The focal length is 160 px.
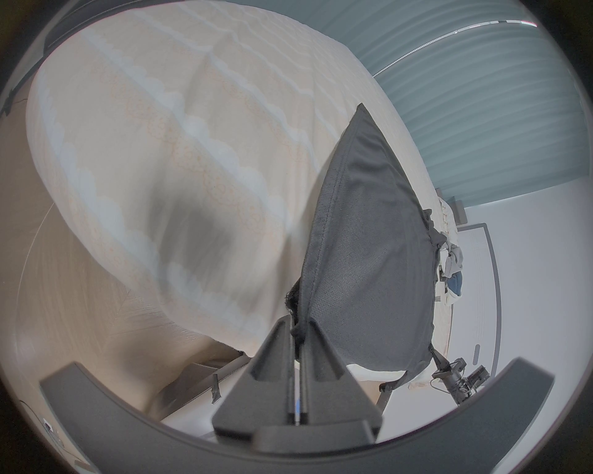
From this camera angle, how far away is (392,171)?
0.887 ft

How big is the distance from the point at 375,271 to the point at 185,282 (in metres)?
0.176

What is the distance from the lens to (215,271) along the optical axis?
0.084 metres

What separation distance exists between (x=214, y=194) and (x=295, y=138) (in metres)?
0.096

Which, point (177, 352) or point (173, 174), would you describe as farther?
point (177, 352)

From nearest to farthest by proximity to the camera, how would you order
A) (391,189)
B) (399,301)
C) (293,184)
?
(293,184)
(399,301)
(391,189)

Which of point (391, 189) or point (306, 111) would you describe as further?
point (391, 189)

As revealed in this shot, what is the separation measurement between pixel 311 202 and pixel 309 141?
0.070 meters

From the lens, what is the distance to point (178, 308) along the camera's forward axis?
7.6 centimetres

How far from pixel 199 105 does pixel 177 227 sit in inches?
3.60

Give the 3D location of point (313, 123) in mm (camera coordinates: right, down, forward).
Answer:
(21, -130, 159)

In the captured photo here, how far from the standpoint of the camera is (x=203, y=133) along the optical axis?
0.281 ft

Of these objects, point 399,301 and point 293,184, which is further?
point 399,301

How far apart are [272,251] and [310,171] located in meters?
0.083

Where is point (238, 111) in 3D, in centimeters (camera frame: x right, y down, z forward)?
(-4.5, -10.1, 10.3)

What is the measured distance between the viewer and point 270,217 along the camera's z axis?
0.356 ft

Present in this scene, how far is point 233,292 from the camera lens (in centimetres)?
8.8

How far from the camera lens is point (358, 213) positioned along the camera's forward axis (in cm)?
16.4

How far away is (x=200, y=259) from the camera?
0.080 m

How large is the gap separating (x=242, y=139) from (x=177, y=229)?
0.077 meters

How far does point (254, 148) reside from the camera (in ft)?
0.355

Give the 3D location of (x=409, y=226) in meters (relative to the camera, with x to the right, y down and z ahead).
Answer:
(0.227, -0.023, 0.276)

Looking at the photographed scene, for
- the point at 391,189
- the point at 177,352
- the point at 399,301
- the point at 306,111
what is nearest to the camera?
the point at 306,111
